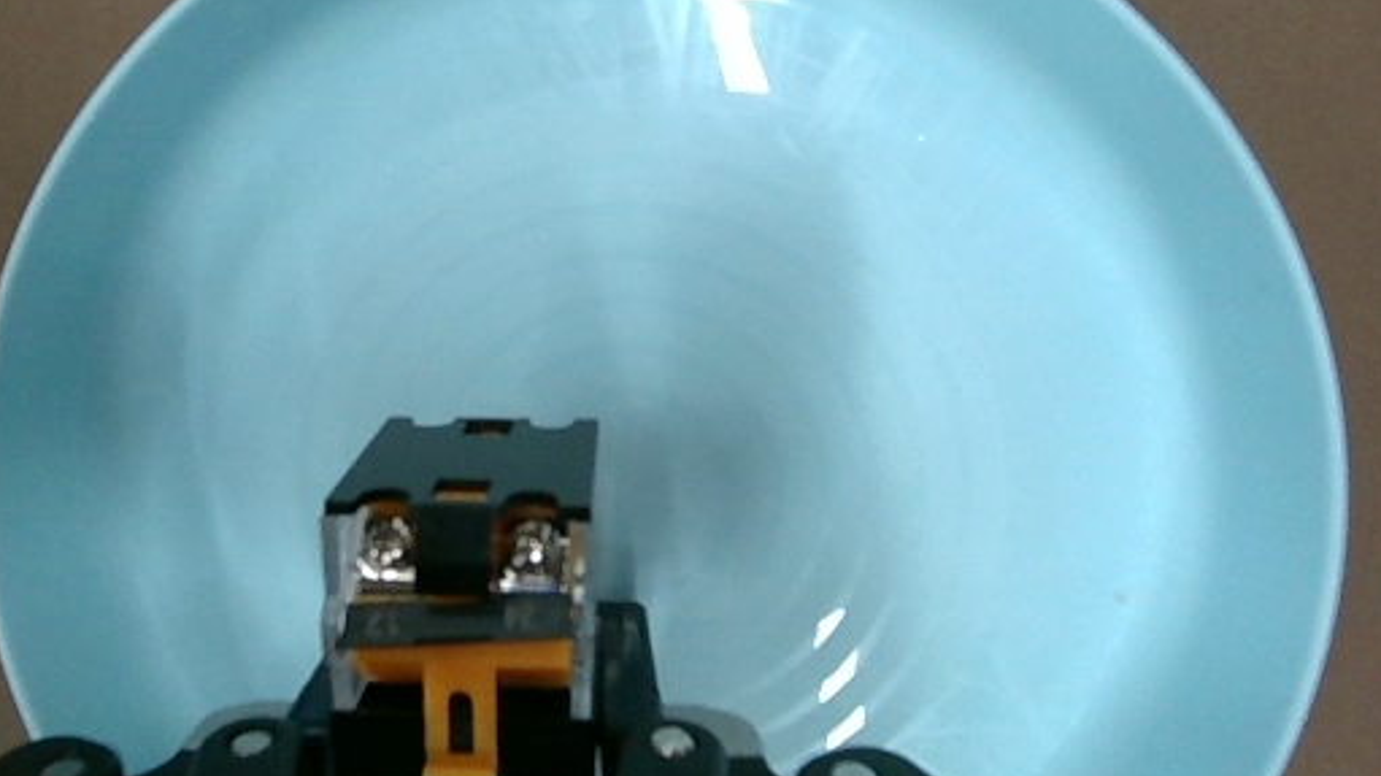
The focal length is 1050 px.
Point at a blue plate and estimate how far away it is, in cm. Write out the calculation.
Position in the image: (722, 141)
Edge pixels: (21, 229), (1342, 443)
Size in pixels = sqrt((1342 - 21)^2 + (443 - 229)^2) = 1338 px
True size: about 17.5 cm
Distance = focal length * true size / size in pixels = 1050 * 17.5 / 1338 = 13.7 cm
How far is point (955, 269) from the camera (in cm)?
15.0
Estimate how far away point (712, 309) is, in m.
0.155
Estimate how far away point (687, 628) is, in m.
0.161
